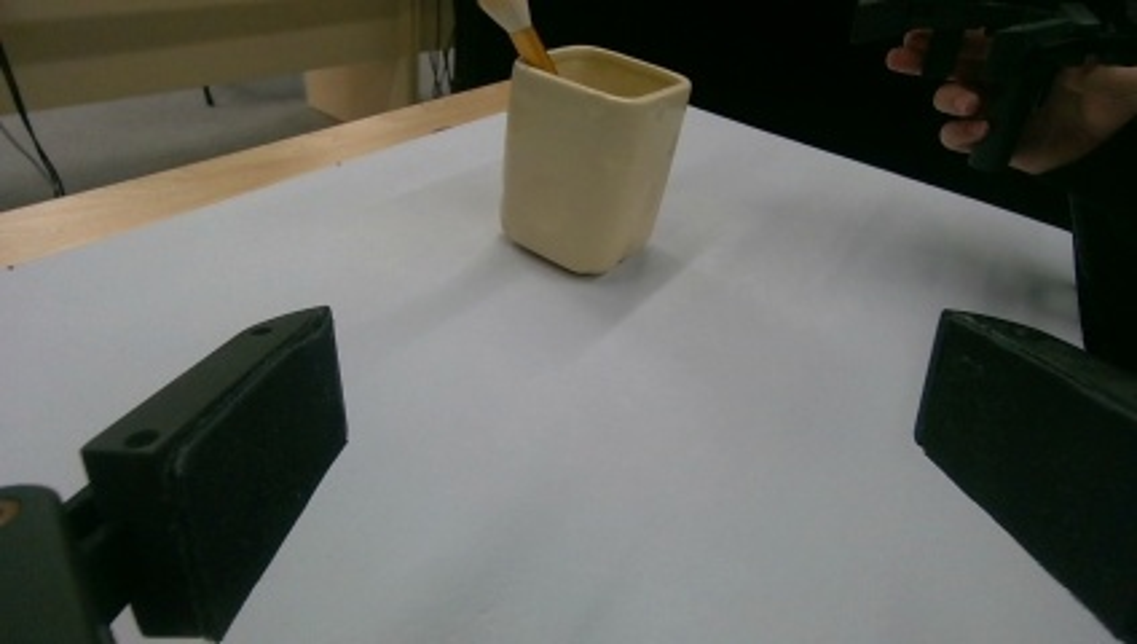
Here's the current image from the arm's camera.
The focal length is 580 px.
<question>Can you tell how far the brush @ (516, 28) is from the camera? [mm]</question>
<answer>304</answer>
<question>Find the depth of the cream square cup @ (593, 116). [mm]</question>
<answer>296</answer>
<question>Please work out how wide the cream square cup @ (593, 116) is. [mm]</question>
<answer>99</answer>
